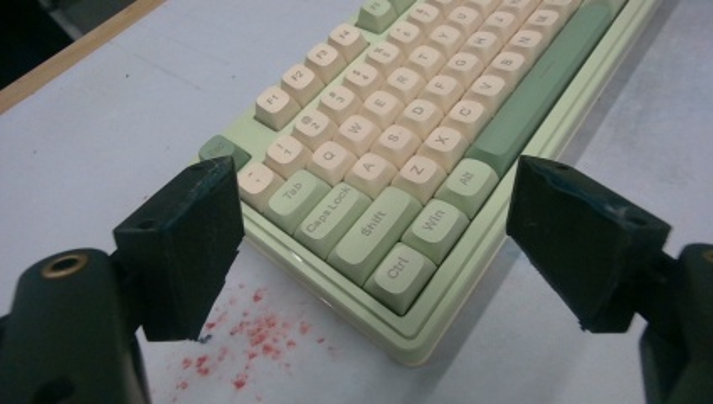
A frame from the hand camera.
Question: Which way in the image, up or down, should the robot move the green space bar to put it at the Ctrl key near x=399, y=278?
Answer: down

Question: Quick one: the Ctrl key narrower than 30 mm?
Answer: Yes.

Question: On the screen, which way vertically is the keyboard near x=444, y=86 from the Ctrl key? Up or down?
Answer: up

